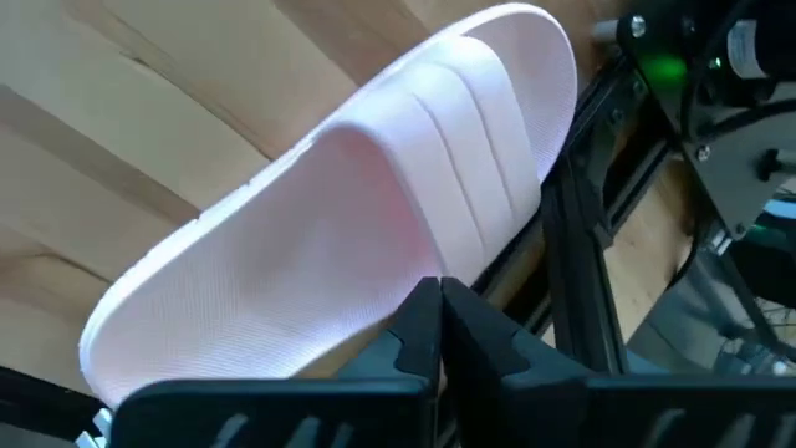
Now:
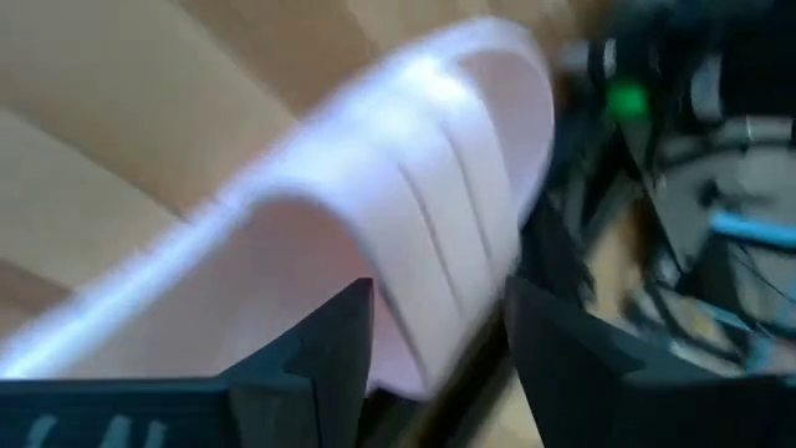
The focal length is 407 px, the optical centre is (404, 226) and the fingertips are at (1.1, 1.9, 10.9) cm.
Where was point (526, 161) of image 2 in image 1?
[549, 124]
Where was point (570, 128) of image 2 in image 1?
[598, 95]
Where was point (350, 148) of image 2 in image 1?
[389, 96]
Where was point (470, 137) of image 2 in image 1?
[489, 90]
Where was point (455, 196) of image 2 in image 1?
[474, 137]
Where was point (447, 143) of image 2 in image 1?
[467, 92]
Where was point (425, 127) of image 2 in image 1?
[449, 79]
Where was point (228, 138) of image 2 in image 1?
[306, 101]
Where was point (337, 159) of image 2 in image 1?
[379, 105]
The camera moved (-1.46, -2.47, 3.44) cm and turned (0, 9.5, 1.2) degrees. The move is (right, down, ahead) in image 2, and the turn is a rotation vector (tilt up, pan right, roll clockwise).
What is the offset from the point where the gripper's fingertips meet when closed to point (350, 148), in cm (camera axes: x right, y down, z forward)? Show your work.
Match in image 1: (389, 96)
Lens distortion: small
Corrected for the turn = (389, 96) rotated by (0, -9.5, -1.2) degrees = (318, 94)
Disparity in y = 94 - 148 = -54 px
Pixels from centre = 94 - 226 = -132 px
Depth = (focal length × move down - pixels from centre × move ahead) / disparity = (407 × (-2.47) - (-132) × 3.44) / (-54) = (-1005.29 - (-454.08)) / (-54) = -551.21 / (-54) = 10.2 cm
Right of the camera = (x - centre x) × depth / focal length = (350 - 404) × 10.2 / 407 = -1.4 cm
Down from the camera = (y - centre y) × depth / focal length = (148 - 226) × 10.2 / 407 = -2.0 cm
From the fingertips = (right, down, depth) - fingertips = (-1.4, -2.0, 10.2) - (1.1, 1.9, 10.9) = (-2.5, -3.9, -0.7) cm
Would closing now pinch that exact spot? no
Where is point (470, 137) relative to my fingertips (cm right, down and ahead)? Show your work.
Match in image 1: (489, 90)
Lens distortion: small
Corrected for the turn = (489, 90) rotated by (0, -9.5, -1.2) degrees = (418, 92)
Disparity in x = 418 - 470 = -52 px
Pixels from centre = 418 - 404 = 14 px
Depth = (focal length × move right - pixels from centre × move ahead) / disparity = (407 × (-1.46) - 14 × 3.44) / (-52) = (-594.22 - 48.16) / (-52) = -642.38 / (-52) = 12.4 cm
Right of the camera = (x - centre x) × depth / focal length = (470 - 404) × 12.4 / 407 = 2.0 cm
Down from the camera = (y - centre y) × depth / focal length = (137 - 226) × 12.4 / 407 = -2.7 cm
From the fingertips = (right, down, depth) - fingertips = (2.0, -2.7, 12.4) - (1.1, 1.9, 10.9) = (0.9, -4.6, 1.5) cm
Would closing now pinch that exact spot? no
